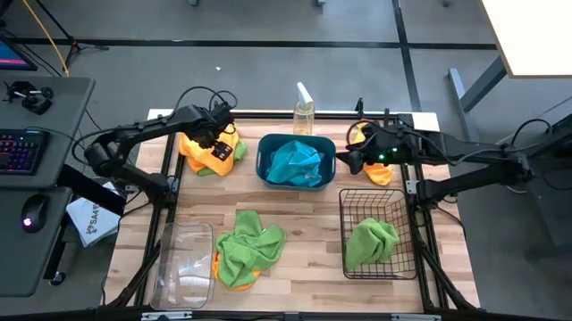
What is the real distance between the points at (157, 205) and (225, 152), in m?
0.29
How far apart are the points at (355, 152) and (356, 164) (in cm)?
2.9
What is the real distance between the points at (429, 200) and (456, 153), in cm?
30.1
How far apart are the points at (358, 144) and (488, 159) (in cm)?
30.9
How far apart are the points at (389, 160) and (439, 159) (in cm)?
11.3
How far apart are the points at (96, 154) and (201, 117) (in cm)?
26.8
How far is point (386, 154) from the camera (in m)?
0.71
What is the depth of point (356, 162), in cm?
70.2
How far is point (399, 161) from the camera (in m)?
0.70
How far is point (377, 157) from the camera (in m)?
0.73
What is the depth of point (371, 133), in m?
0.70
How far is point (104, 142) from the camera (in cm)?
71.0
